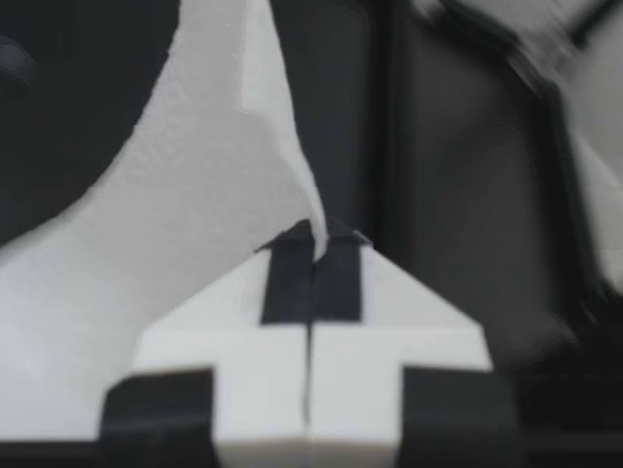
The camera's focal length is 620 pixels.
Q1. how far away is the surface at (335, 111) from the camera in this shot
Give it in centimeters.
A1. 44.6 cm.

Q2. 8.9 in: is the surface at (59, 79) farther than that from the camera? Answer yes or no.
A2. Yes.

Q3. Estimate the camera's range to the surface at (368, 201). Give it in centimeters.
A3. 41.8 cm.

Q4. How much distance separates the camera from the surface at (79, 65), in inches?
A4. 14.1 in.

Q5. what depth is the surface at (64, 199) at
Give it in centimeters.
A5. 31.4 cm.

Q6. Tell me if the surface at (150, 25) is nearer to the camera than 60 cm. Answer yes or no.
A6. Yes.

